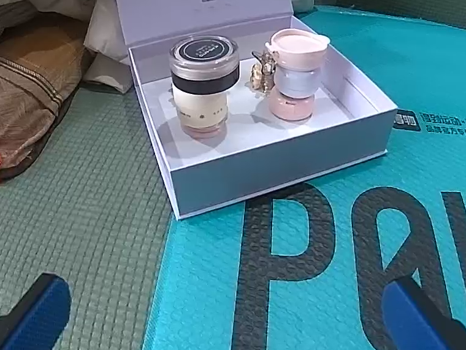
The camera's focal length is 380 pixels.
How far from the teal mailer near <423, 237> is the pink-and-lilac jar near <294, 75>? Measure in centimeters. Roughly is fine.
Around 20 centimeters.

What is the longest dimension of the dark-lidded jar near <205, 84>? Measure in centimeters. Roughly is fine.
It measures roughly 10 centimeters.

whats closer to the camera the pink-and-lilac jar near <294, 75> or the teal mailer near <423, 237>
I'd say the teal mailer.

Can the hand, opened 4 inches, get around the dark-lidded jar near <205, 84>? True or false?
True.

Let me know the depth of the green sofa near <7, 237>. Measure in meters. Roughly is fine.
Estimated at 0.31 meters.

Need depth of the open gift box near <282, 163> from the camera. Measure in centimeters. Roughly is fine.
About 32 centimeters.

